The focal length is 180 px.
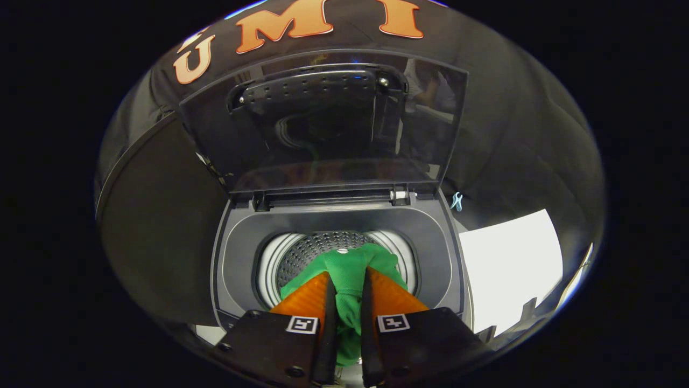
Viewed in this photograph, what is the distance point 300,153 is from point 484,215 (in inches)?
45.67

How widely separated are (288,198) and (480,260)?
1.364 feet

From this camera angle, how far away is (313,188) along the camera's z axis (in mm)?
279

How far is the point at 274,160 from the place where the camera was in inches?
8.85

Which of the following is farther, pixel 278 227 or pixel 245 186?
pixel 278 227

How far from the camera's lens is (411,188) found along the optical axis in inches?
11.42

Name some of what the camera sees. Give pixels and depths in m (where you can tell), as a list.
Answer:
- crumpled green cloth garment (347, 269)
- perforated steel drum (311, 249): 0.307 m

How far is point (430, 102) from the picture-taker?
16.2 centimetres

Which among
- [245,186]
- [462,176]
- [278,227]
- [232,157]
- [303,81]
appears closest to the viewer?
[303,81]

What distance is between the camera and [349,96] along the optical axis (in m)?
0.154

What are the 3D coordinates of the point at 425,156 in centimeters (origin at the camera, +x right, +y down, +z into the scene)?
(11.3, -7.6, 23.4)

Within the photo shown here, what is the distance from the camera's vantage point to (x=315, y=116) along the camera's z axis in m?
0.173

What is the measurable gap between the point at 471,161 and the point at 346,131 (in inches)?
33.72

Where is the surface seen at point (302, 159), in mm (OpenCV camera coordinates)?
(-63, -65, 229)

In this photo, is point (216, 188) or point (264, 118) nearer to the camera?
point (264, 118)

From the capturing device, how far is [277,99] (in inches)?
5.81

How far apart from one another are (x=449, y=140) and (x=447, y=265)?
8.14 inches

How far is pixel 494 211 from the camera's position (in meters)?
0.821
